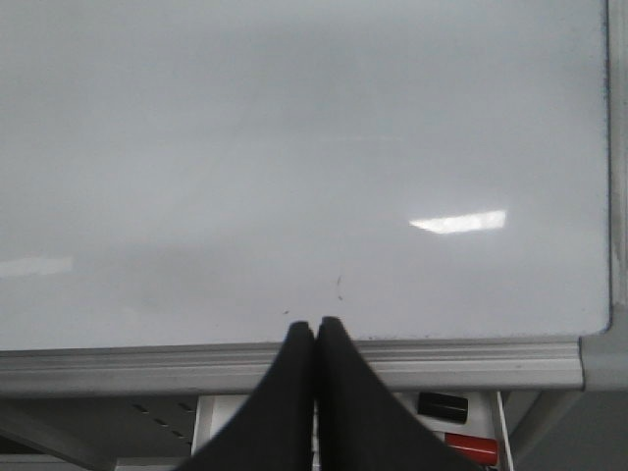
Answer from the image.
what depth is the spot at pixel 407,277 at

18.4 cm.

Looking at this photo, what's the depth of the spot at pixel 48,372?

20.4 cm.

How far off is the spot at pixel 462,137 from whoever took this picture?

17.7 cm.

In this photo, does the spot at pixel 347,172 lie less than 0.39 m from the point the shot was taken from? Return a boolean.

True

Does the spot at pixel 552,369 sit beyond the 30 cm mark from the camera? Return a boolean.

False

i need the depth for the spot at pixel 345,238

18.6 cm.

